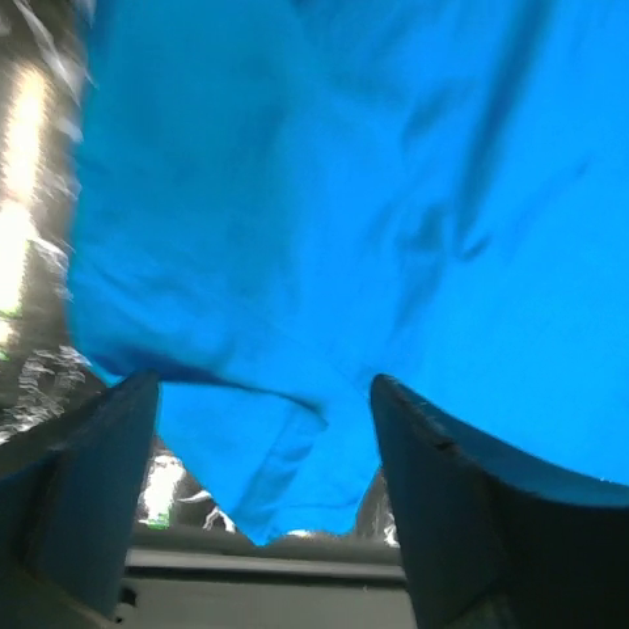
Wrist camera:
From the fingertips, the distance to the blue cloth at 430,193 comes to 136 millimeters.
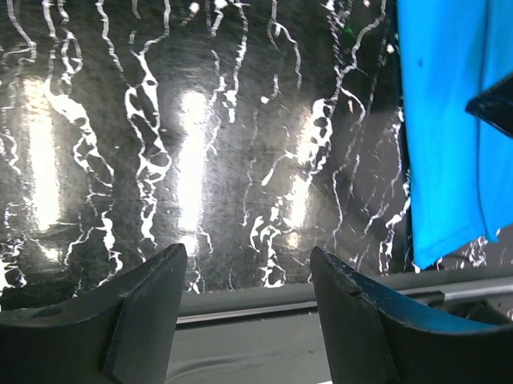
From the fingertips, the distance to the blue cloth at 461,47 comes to 346 millimeters.
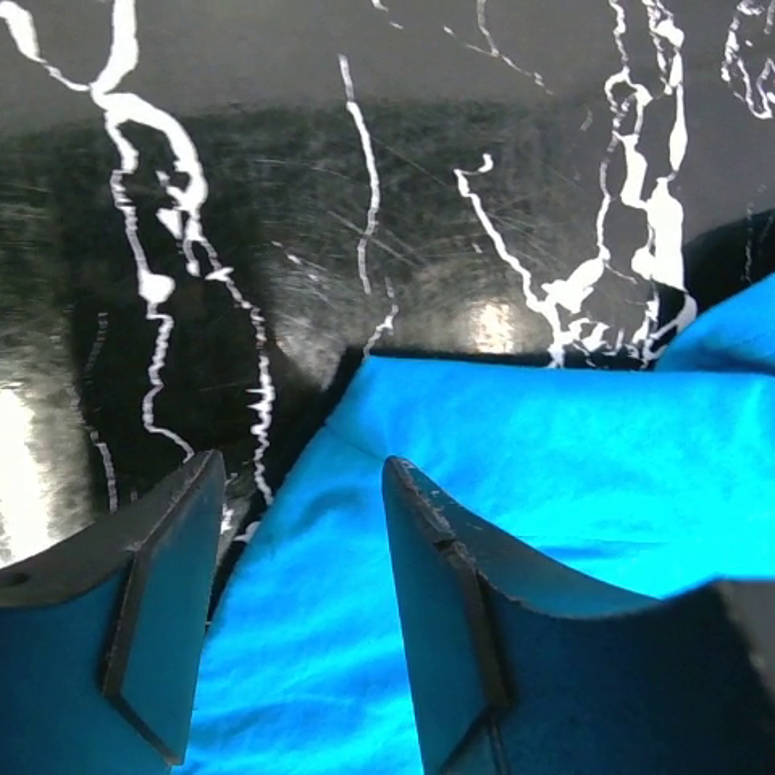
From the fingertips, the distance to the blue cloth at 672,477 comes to 102 millimeters.
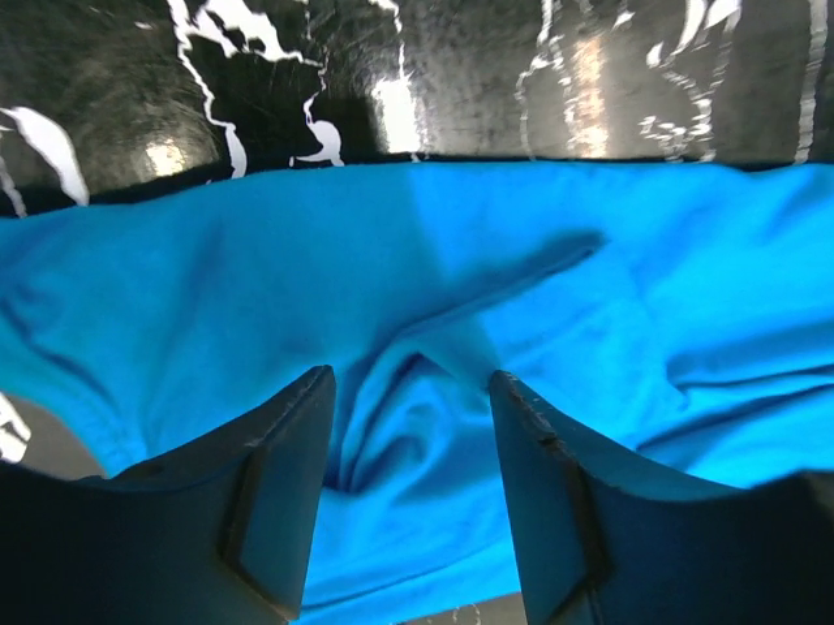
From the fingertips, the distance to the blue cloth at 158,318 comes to 72 millimeters.
